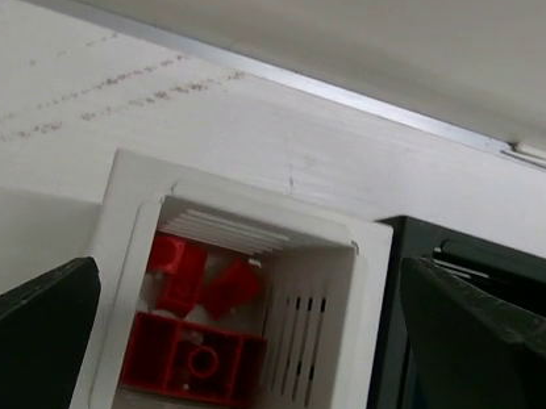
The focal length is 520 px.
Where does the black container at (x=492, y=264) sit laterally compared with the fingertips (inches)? 4.0 inches to the right, approximately.
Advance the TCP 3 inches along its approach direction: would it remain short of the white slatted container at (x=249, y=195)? no
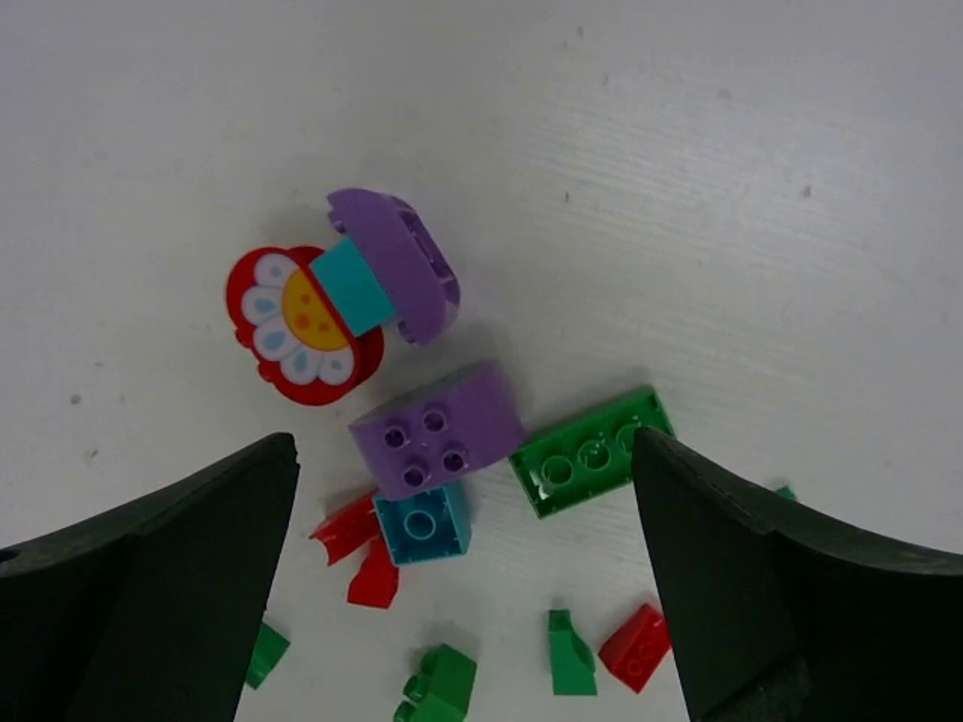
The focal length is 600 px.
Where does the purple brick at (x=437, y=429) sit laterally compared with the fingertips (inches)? 0.5 inches to the left, approximately.
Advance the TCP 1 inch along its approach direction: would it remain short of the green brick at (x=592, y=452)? yes
